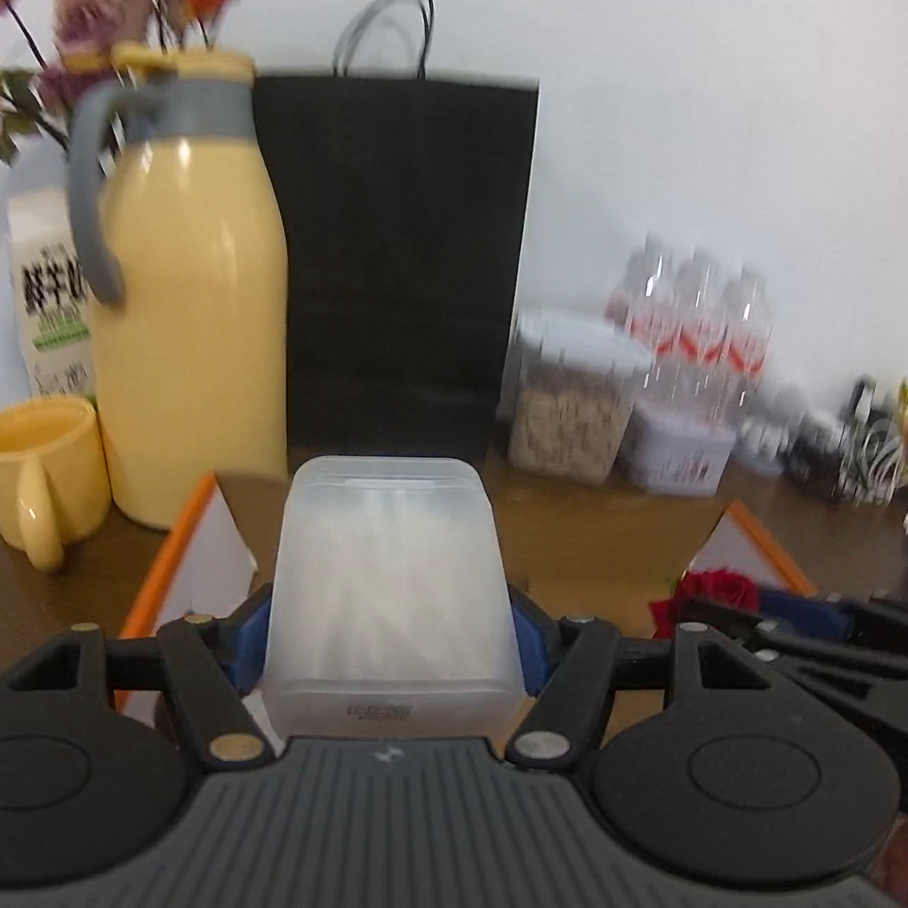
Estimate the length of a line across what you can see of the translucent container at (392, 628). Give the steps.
Physical size ~ 5.7 cm
Edge pixels: (273, 597), (508, 596)
Size in pixels = sqrt((508 - 273)**2 + (597 - 596)**2) = 235 px
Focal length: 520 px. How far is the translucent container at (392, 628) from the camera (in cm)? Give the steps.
Depth = focal length * physical size / size in pixels = 520 * 5.7 / 235 = 12.6 cm
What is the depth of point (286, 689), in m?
0.104
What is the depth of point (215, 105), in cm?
24.0
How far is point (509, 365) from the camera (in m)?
0.439
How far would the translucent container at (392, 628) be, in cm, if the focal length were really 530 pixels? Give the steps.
Depth = focal length * physical size / size in pixels = 530 * 5.7 / 235 = 12.9 cm
